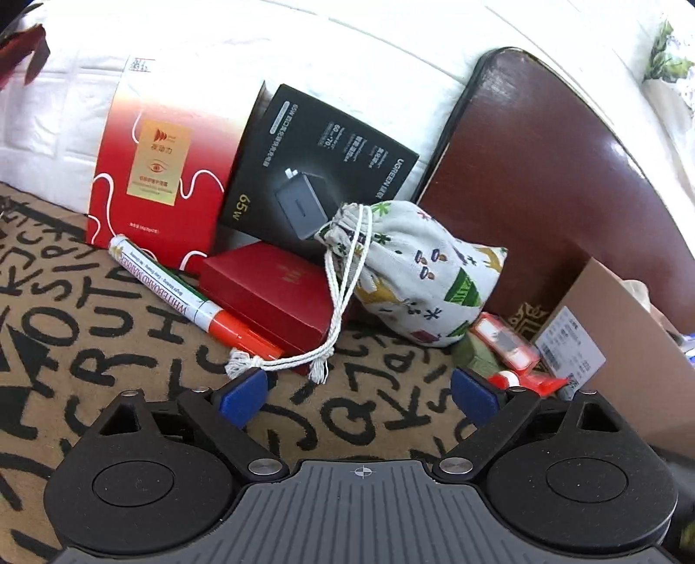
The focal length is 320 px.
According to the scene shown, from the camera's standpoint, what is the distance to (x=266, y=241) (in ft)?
0.681

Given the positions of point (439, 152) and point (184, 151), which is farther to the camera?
point (439, 152)

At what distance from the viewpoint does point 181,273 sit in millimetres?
190

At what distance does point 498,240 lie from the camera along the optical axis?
0.869ft

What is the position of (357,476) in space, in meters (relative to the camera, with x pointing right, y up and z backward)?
(0.000, -0.037, -0.058)

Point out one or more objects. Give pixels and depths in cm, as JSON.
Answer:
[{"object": "printed cloth pouch", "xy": [416, 277], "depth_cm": 18.0}, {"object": "cardboard box", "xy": [626, 342], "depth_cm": 20.8}, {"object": "small red box", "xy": [278, 290], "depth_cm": 17.2}, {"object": "whiteboard marker", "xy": [187, 295], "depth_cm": 15.8}, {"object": "tall red box", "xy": [160, 173], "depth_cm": 16.2}, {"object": "black charger box", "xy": [321, 169], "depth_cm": 18.8}]

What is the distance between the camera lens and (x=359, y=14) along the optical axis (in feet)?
0.538

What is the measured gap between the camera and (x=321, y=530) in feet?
0.142

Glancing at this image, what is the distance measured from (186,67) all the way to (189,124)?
39mm

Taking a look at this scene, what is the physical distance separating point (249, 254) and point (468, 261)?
0.467 ft

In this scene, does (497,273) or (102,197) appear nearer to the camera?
(102,197)

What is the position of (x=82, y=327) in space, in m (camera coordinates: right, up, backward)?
(-0.141, -0.017, -0.120)

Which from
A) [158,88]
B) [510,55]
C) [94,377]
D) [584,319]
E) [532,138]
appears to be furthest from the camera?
[584,319]

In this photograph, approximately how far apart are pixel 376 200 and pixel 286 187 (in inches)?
2.29

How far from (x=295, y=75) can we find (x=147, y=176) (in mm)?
120

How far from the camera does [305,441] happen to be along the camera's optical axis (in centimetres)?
13.5

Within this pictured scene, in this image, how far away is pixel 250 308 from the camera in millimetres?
163

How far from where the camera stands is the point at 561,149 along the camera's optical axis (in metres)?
0.221
